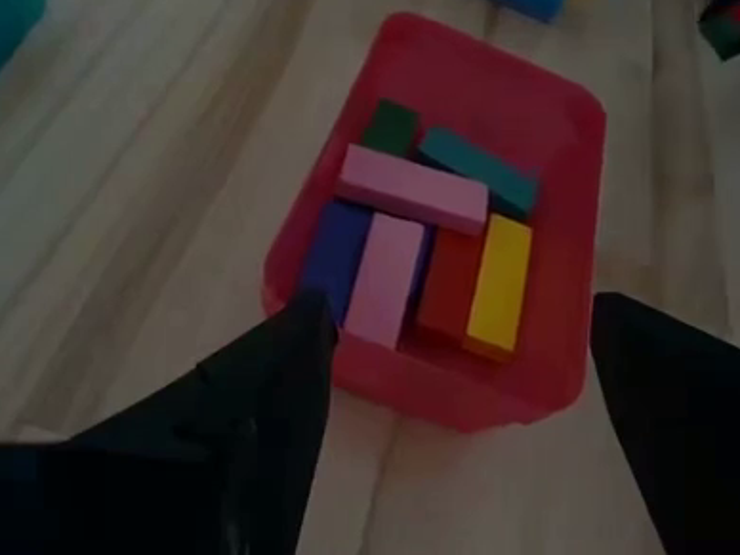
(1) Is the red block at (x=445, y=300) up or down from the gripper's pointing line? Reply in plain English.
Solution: Move the gripper down.
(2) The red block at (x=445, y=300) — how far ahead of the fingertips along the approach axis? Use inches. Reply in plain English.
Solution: Looks like 6.5 in.
